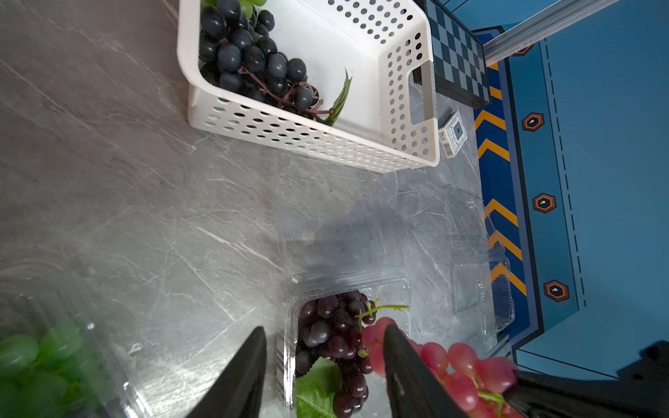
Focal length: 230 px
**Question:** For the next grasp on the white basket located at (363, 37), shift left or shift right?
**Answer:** right

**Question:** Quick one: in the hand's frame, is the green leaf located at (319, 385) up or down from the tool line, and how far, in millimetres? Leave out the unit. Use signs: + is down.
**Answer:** 133

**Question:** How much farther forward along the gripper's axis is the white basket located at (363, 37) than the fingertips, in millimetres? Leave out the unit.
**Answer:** 364

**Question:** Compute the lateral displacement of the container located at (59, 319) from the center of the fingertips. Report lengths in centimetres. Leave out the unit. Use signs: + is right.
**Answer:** -17.2

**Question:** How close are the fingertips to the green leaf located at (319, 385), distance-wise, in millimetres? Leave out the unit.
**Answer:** 143

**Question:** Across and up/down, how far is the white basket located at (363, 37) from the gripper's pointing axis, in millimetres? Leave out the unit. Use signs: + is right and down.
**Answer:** [56, -142]

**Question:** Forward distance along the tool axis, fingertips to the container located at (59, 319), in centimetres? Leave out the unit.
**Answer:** 4.1

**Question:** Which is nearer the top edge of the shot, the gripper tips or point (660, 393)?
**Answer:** the gripper tips

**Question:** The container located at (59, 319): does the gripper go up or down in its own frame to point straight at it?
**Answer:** down

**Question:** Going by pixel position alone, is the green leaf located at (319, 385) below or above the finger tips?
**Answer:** below

